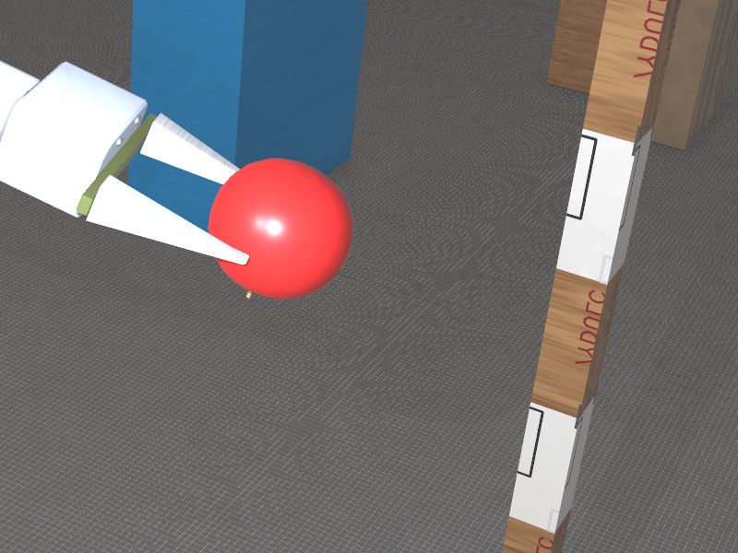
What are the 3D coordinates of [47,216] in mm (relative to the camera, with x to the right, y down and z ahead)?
(-610, -115, 2762)

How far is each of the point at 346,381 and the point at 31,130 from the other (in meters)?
1.669

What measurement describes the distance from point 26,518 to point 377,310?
813mm

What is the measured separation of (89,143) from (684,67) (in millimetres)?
2728

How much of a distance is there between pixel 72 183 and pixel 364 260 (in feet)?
6.599

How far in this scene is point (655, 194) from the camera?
3143 millimetres

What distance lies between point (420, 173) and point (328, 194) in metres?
2.362

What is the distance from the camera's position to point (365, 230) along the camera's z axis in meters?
2.847

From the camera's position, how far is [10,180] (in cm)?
73.8

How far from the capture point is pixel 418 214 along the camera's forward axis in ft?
9.630

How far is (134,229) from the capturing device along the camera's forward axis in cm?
72.6

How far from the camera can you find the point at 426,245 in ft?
9.248

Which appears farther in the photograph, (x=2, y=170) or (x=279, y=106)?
(x=279, y=106)

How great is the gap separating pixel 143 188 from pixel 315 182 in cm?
205.2

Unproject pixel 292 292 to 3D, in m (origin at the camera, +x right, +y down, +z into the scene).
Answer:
(-0.040, 0.008, 0.759)

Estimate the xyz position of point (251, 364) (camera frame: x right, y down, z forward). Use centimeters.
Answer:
(-19.3, 14.4, 238.4)

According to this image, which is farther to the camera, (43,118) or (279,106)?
(279,106)

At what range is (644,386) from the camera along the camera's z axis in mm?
2451

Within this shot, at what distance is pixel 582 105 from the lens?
11.664 feet

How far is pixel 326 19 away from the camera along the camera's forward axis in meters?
2.811
